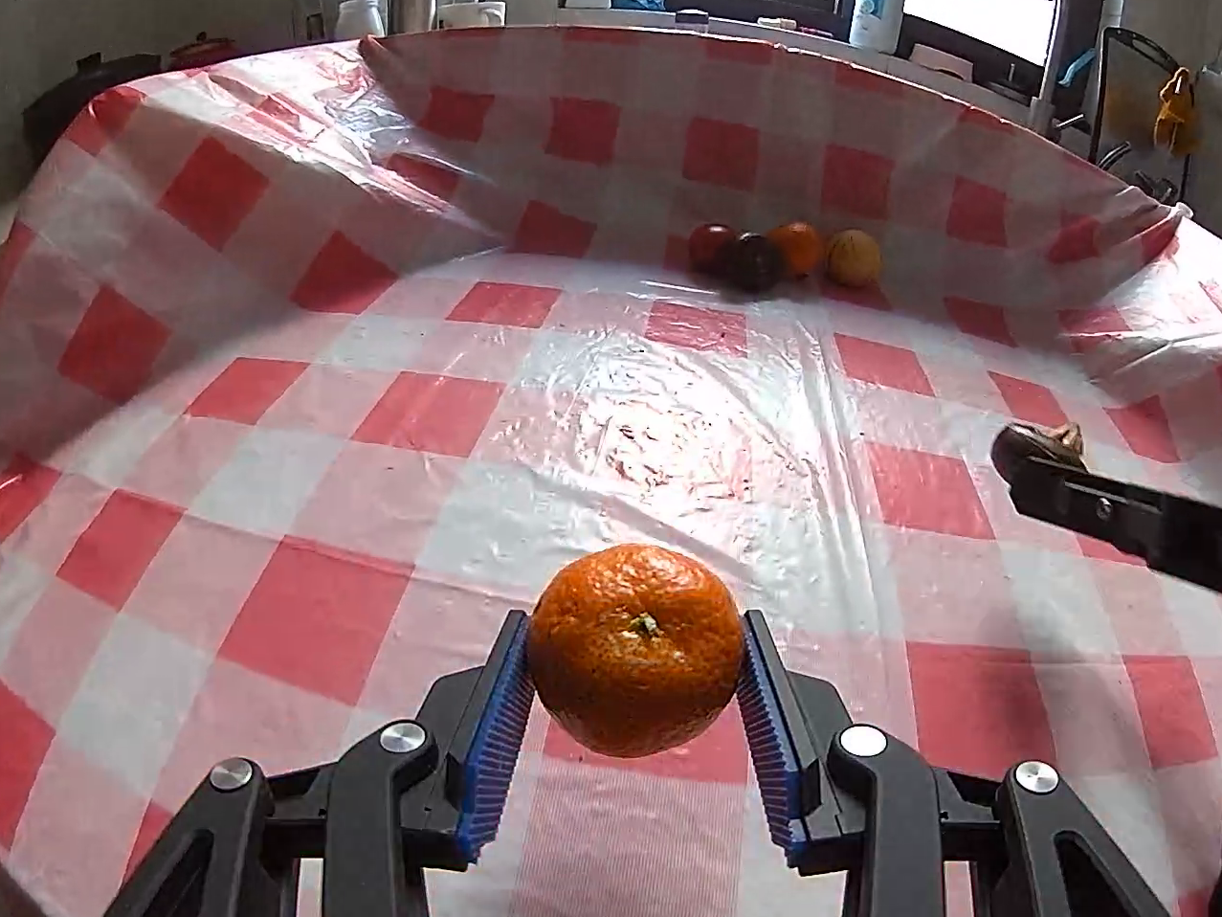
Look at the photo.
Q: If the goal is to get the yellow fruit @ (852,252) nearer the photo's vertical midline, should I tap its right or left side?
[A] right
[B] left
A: A
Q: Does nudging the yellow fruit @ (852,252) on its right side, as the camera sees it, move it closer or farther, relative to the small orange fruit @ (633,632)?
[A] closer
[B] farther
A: A
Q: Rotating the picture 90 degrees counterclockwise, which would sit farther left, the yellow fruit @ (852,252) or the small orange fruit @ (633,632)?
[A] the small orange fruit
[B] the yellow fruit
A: B
